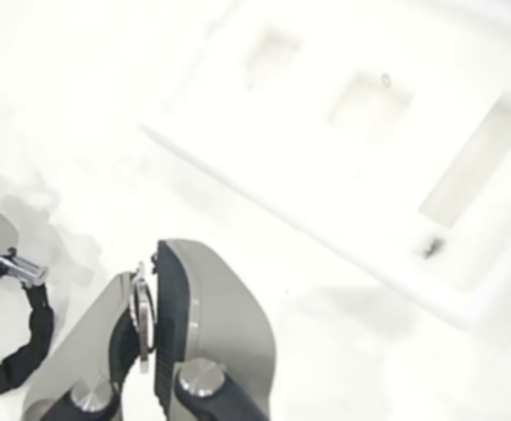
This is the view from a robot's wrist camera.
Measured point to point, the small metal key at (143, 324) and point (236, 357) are 1.0 inches apart.
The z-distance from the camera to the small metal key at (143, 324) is 4.1 inches.
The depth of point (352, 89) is 14.3 inches.
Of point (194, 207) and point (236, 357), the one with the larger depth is point (194, 207).
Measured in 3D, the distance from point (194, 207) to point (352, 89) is 6.2 inches.
